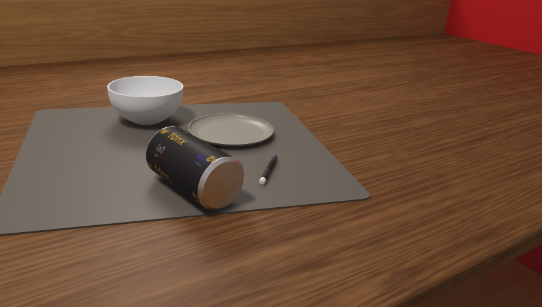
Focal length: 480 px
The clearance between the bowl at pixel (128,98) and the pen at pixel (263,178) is 19 cm.
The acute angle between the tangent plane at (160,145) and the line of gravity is 40°.
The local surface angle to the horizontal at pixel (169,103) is 82°.
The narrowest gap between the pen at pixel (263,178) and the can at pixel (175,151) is 5 cm.
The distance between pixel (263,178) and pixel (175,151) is 12 cm.
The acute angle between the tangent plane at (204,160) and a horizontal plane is 28°.
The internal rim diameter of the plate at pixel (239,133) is 13 cm.
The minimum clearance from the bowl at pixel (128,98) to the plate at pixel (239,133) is 3 cm.
